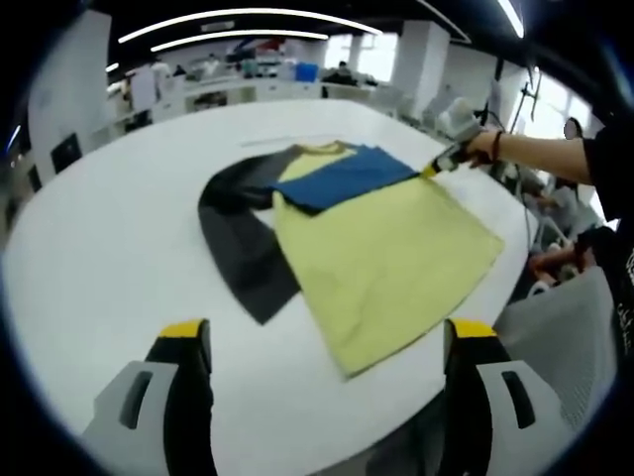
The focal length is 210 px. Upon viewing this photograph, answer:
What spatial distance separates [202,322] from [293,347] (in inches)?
3.94

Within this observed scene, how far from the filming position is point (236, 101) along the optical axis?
11.587 ft

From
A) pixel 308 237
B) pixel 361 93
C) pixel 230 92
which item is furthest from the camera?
pixel 230 92

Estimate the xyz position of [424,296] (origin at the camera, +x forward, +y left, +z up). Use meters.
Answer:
(0.213, -0.113, -0.072)

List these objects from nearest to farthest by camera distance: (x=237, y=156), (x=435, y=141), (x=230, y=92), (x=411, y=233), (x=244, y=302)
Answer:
(x=244, y=302), (x=411, y=233), (x=237, y=156), (x=435, y=141), (x=230, y=92)

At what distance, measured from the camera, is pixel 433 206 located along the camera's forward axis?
346 mm

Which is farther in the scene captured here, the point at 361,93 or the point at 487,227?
the point at 361,93

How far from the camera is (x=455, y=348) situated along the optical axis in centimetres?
7.1

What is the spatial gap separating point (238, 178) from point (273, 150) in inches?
6.37

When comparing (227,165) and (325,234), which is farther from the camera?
(227,165)

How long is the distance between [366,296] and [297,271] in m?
0.077

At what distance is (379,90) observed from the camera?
2105mm

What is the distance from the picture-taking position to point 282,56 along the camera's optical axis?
4.240m

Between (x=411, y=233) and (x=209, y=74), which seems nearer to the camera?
(x=411, y=233)

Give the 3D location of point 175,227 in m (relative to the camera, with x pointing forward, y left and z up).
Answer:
(0.242, 0.210, 0.007)

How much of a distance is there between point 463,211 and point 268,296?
38.1 cm

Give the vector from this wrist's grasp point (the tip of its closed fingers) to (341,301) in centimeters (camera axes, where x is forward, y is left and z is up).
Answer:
(7.7, -1.9, -1.9)

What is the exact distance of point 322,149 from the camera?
45.1 centimetres

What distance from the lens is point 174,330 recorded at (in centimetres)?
7.5

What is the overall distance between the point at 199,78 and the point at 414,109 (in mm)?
5233

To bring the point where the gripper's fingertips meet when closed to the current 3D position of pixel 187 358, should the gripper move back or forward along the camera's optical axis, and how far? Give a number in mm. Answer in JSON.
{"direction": "back", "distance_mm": 64}

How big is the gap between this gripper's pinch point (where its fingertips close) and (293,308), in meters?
0.075

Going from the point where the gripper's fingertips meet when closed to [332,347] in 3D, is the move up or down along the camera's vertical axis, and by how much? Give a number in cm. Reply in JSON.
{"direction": "down", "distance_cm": 5.1}

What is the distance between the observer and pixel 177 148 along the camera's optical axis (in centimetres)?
43.6

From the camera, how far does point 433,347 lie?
0.554 ft

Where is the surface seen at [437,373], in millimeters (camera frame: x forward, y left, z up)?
(148, -109, -136)

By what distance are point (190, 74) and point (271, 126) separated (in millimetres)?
5622
